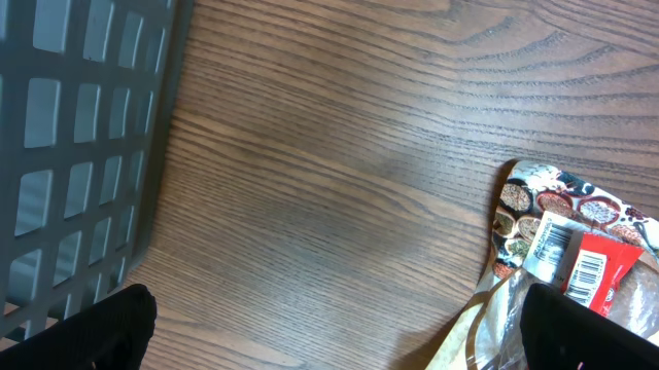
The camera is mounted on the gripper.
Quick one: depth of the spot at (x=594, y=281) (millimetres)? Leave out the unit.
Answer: 182
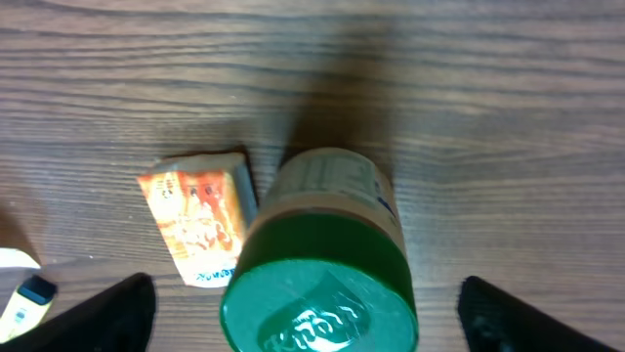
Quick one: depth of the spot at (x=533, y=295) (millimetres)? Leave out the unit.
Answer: 190
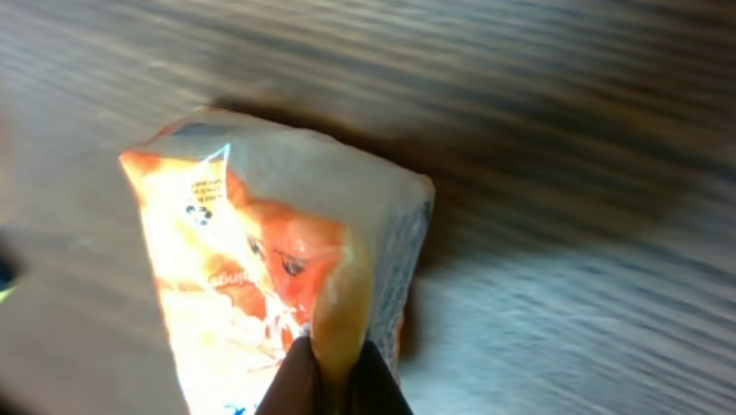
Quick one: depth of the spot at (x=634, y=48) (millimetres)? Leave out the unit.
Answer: 68
